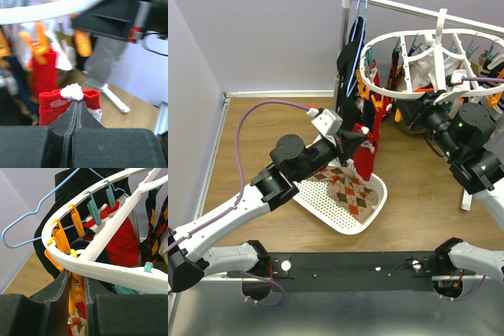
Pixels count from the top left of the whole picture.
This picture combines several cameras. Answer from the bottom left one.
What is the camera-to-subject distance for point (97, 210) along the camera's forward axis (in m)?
0.309

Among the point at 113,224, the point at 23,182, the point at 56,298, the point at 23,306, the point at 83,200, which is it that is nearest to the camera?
the point at 23,306

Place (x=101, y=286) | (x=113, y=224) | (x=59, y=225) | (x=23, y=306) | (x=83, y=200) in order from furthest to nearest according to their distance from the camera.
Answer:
(x=83, y=200) > (x=59, y=225) > (x=113, y=224) > (x=101, y=286) > (x=23, y=306)

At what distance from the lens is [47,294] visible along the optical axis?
7.8 centimetres

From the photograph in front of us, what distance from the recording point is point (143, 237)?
0.704 meters

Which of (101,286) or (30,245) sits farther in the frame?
(30,245)

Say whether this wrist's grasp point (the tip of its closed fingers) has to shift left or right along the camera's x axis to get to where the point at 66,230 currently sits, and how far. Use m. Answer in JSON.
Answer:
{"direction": "left", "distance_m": 0.031}

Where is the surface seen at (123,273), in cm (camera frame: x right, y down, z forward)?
(3.0, 1.6, 10.4)

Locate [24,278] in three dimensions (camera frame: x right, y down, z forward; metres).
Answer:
(-0.335, 0.147, 0.770)

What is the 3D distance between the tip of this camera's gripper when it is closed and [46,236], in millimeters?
71

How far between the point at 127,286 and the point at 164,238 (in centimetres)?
38.2

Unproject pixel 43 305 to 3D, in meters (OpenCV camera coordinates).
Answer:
(-0.014, 0.019, 0.048)

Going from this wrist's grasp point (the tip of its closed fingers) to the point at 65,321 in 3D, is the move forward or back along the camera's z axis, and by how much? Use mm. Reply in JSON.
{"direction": "back", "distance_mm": 55}

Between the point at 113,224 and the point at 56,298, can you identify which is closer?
the point at 56,298

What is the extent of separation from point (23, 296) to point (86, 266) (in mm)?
79

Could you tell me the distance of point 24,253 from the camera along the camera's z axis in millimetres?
903

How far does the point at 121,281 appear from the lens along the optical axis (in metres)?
0.108

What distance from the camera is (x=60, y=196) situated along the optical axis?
11.28 inches

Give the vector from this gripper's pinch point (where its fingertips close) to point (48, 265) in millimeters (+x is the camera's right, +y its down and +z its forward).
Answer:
(-67, 8, 139)

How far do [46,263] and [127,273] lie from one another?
21.6 centimetres

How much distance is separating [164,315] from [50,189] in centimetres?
77.8

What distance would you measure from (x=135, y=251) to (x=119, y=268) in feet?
1.182

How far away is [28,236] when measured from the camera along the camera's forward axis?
91.4 cm

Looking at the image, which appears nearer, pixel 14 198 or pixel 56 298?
pixel 56 298

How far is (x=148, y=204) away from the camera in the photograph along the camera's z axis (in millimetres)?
341

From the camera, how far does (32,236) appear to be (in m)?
0.936

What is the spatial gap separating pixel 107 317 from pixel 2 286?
922 mm
